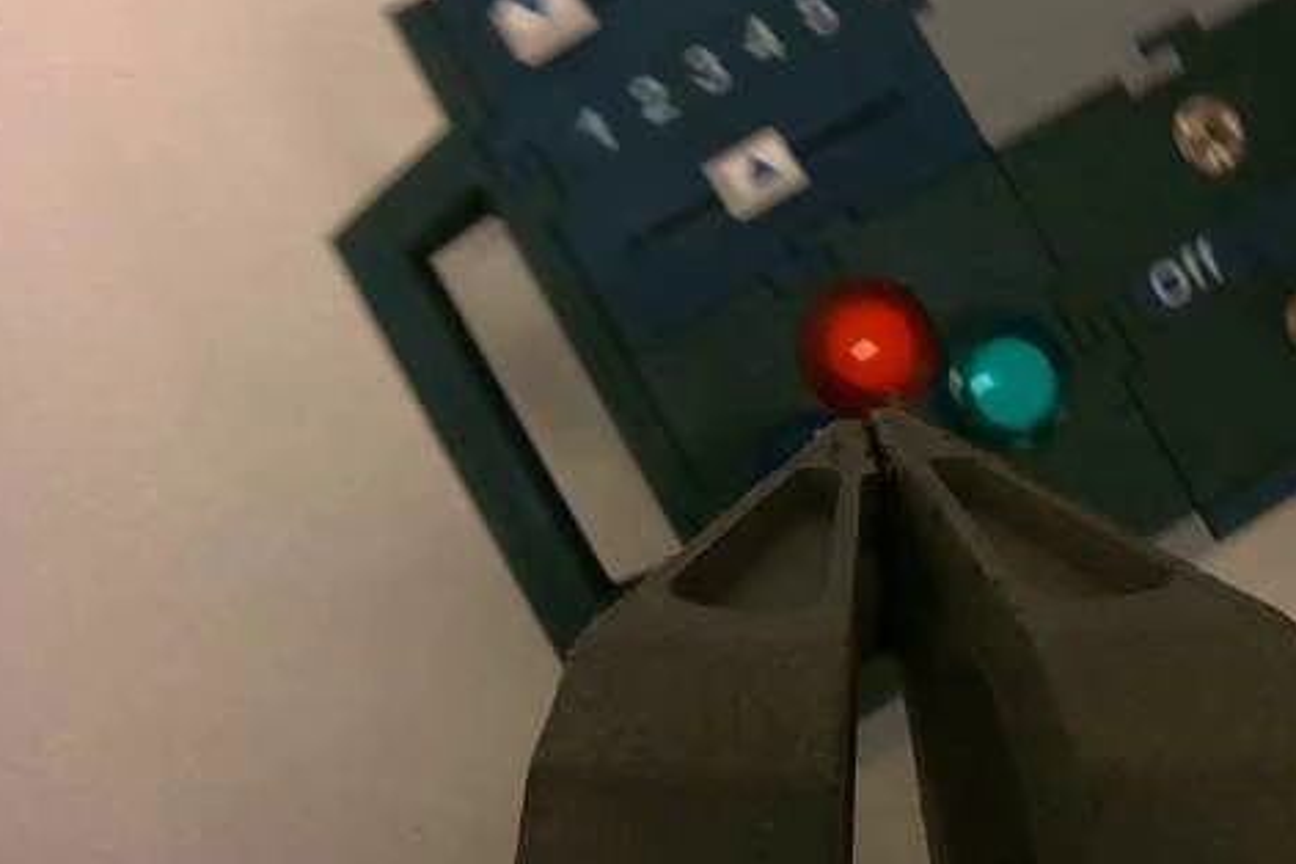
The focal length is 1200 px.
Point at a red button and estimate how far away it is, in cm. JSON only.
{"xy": [868, 342], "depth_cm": 27.3}
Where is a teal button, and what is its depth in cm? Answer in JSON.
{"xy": [1008, 381], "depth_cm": 27.6}
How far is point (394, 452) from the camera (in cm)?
36.0
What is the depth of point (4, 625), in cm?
34.9
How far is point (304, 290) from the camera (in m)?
0.362
